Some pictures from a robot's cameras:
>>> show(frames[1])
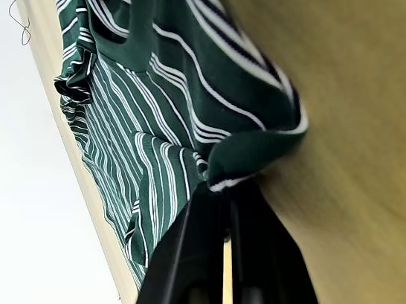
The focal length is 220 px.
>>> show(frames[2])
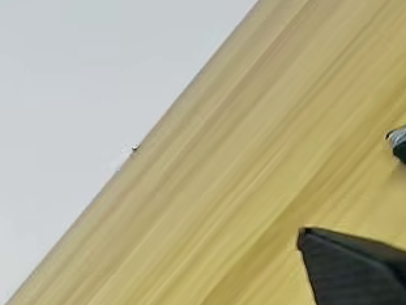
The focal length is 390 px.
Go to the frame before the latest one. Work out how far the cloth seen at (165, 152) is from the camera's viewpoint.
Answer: 0.144 m
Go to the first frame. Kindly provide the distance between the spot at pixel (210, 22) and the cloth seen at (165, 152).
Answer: 0.081 m
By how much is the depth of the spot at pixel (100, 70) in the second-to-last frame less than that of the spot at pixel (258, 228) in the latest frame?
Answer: 0.127 m
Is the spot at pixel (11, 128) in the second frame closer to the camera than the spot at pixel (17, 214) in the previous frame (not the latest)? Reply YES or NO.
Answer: YES
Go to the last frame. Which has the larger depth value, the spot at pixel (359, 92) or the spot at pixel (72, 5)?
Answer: The spot at pixel (72, 5)
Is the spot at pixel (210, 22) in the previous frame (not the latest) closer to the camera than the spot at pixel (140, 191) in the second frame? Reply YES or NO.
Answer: YES
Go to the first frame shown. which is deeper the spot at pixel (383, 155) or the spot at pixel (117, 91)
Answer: The spot at pixel (117, 91)
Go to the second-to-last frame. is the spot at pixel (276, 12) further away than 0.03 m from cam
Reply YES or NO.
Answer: YES
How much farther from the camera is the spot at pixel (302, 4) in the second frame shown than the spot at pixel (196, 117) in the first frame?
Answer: 0.553 m
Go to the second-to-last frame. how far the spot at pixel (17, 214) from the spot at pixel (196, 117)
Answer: 0.911 m
